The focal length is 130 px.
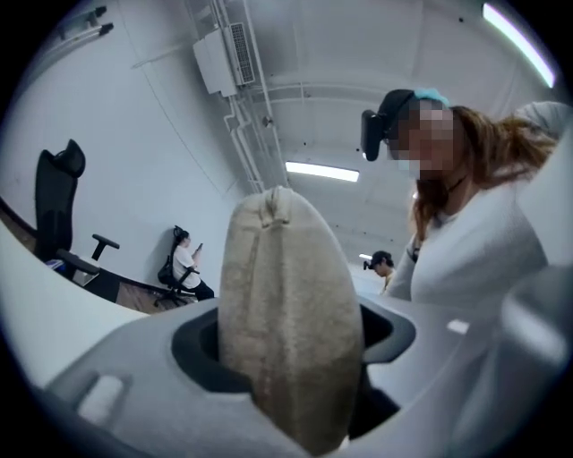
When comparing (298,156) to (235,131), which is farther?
(298,156)

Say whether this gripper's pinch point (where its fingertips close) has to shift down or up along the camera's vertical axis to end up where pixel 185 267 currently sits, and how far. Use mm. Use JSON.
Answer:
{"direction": "down", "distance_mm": 466}

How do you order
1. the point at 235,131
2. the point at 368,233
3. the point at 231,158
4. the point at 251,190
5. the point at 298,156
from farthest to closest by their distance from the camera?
the point at 368,233 > the point at 251,190 > the point at 298,156 > the point at 231,158 > the point at 235,131

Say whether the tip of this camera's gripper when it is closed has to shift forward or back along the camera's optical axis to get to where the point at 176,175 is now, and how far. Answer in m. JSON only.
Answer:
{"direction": "forward", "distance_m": 1.370}

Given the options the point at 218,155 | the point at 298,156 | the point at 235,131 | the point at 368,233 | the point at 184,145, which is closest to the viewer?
the point at 184,145

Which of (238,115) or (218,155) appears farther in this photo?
(218,155)

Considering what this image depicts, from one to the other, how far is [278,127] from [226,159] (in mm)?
1167

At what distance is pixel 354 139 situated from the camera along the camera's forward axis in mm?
1990

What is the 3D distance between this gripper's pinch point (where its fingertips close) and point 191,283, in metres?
2.055

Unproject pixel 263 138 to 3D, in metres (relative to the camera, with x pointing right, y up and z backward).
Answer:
(-0.520, 1.620, -2.167)

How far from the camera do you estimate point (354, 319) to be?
0.066m

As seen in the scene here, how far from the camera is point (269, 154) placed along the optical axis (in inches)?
99.58

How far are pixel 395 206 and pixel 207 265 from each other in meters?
4.481

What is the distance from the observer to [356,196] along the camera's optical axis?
3154 millimetres

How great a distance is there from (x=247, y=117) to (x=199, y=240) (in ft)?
7.163

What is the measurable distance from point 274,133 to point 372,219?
11.245 feet

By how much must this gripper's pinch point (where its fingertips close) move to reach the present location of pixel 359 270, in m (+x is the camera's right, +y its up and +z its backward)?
(2.619, -1.654, -4.737)

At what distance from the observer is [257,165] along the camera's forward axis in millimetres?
2771

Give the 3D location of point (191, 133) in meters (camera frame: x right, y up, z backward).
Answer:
(-1.461, 1.354, -1.447)

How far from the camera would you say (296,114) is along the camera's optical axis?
6.318 feet

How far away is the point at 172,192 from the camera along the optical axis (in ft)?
4.876

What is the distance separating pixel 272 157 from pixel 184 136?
1787mm

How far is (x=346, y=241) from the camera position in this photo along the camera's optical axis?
513.4cm

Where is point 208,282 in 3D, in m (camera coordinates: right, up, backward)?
(-1.755, -1.153, -2.441)

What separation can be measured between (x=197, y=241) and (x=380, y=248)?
5812mm

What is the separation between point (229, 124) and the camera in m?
1.694

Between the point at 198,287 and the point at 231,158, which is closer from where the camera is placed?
the point at 198,287
